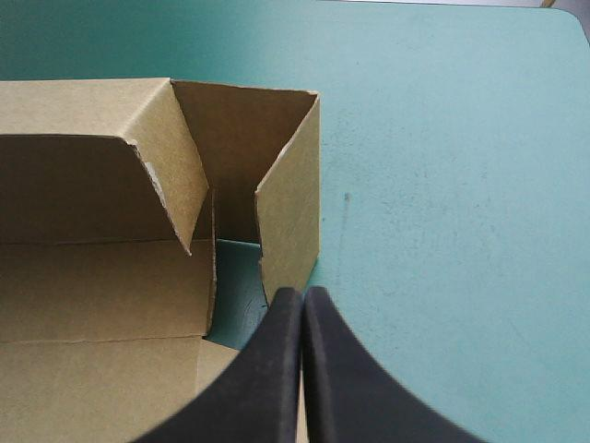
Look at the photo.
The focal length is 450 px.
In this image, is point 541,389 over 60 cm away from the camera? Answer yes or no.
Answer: no
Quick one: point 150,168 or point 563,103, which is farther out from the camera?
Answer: point 563,103
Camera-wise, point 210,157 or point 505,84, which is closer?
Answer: point 210,157
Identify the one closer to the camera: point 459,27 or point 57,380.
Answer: point 57,380
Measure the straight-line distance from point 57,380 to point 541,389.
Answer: around 38.7 cm
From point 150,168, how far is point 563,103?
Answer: around 50.6 cm
